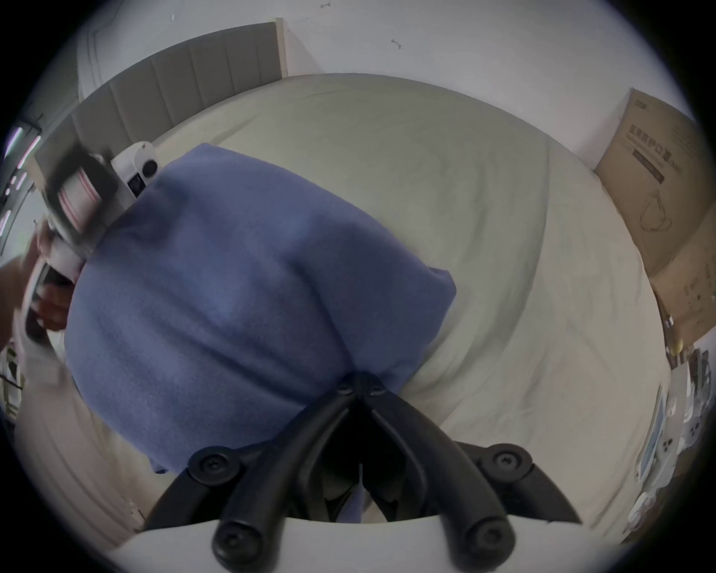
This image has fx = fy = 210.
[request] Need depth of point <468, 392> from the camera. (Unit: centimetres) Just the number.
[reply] 8.8
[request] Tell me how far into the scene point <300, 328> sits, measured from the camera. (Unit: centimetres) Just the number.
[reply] 10.4
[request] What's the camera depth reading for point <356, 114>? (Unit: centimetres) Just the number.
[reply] 25.1
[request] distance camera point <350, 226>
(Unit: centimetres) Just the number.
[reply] 11.6
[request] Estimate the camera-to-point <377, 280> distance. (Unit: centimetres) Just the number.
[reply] 11.1
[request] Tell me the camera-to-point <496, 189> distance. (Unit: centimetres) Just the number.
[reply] 16.7
